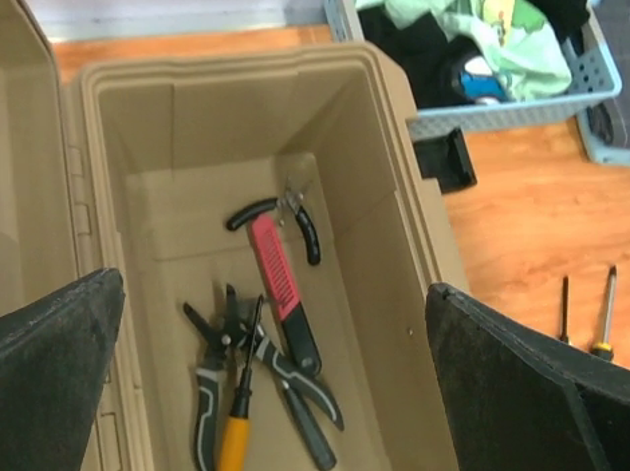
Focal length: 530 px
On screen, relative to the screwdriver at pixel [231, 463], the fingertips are higher.
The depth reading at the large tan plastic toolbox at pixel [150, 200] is 20 inches.
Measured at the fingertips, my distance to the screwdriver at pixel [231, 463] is 13 inches.
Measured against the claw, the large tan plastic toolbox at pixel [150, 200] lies left.
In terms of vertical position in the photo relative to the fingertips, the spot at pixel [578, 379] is further down.
